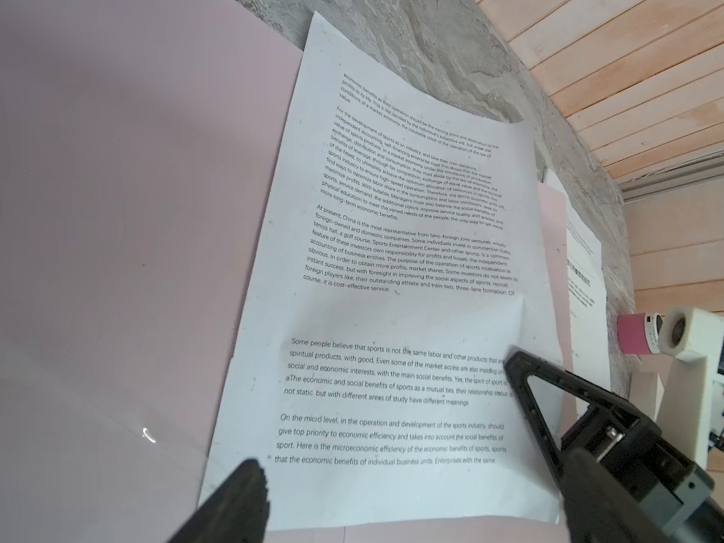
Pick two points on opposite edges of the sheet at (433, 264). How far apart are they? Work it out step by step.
Real size ≈ 34.6 cm
Edge pixels: (374, 522), (469, 114)
Apparent size = √((469 - 374)² + (522 - 114)²) = 419 px
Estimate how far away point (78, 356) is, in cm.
16.5
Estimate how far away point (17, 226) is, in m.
0.159
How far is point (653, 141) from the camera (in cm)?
78.1
